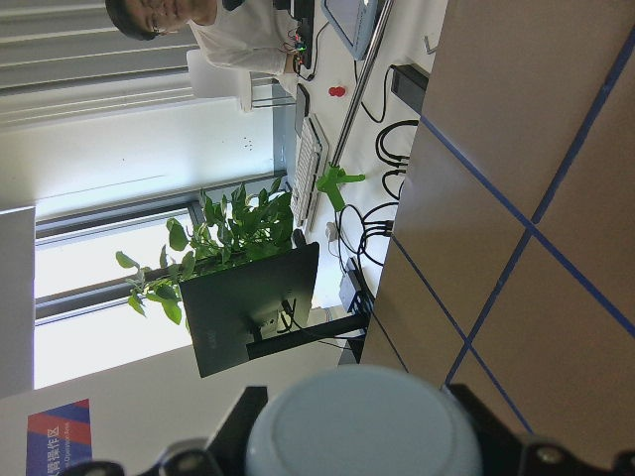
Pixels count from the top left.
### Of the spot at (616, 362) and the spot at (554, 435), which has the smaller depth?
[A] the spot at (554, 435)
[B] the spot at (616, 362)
B

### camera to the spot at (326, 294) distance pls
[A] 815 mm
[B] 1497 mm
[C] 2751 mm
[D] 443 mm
B

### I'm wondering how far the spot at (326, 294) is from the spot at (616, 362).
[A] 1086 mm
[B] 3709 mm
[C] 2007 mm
A

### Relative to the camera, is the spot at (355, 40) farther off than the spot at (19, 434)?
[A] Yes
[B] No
B

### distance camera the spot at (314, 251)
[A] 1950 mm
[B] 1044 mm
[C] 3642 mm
B

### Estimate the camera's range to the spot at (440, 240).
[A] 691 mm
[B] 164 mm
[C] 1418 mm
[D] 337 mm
A

